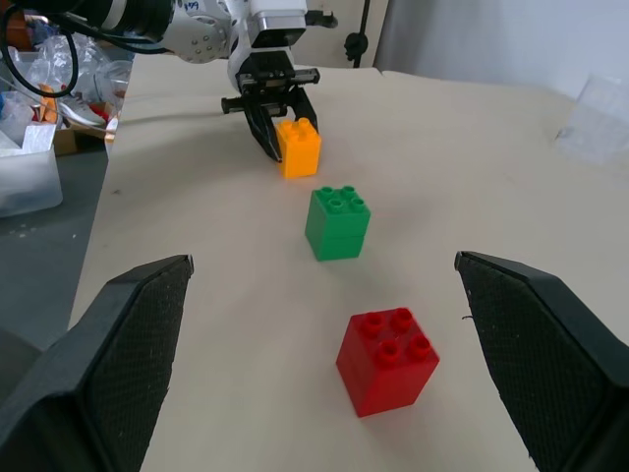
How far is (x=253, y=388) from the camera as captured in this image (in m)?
0.187

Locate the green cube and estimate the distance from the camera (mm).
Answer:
(336, 221), 248 mm

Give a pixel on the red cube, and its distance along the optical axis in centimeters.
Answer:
(385,359), 15.5 centimeters

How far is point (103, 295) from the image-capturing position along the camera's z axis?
0.238 feet

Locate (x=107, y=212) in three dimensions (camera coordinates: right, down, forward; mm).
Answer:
(-149, -17, 286)

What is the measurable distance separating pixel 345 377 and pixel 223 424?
6.1 cm

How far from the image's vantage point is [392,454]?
16.9 cm

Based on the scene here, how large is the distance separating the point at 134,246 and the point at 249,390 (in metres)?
0.135

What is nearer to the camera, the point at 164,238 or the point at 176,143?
the point at 164,238

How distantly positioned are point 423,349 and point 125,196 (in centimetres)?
25.4

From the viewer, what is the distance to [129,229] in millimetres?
275

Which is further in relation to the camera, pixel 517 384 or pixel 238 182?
pixel 238 182

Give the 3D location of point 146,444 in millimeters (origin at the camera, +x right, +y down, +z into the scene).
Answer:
(-31, 40, 73)

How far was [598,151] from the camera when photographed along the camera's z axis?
0.489 metres

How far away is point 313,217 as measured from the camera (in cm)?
26.8

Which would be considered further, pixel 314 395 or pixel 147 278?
pixel 314 395

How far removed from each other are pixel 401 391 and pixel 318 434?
42 millimetres

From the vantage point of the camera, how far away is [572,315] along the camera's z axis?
0.220 feet

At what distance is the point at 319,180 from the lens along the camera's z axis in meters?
0.362
